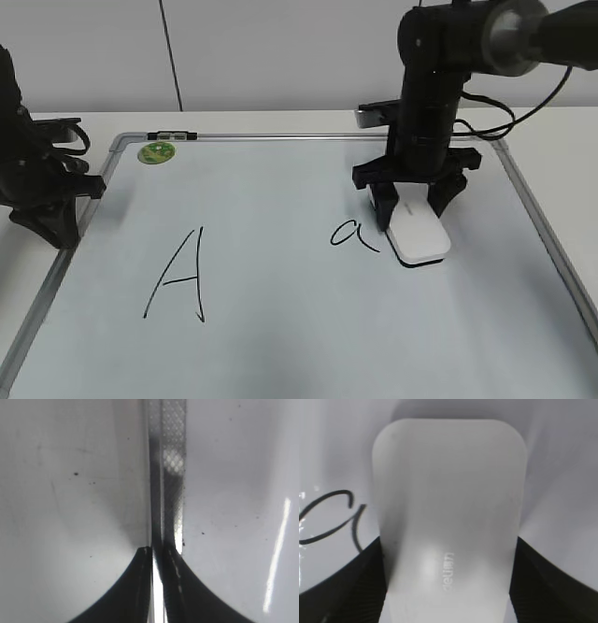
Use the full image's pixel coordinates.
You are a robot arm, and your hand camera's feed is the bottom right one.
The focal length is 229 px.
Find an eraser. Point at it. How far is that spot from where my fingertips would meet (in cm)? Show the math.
Where the fingertips would meet: pixel (447, 550), depth ≈ 12.1 cm
Eraser: pixel (448, 506), depth ≈ 10.1 cm
Ahead = object depth - fingertip depth = 10.1 - 12.1 = -2.0 cm
Right of the fingertips ≈ 0.1 cm
Down from the fingertips ≈ -2.4 cm
Distance = √(ahead² + right² + down²) = √((-2.0)² + 0.1² + (-2.4)²) = 3.1 cm
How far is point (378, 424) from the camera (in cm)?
11.8
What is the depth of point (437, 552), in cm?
10.7
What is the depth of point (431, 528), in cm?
10.4
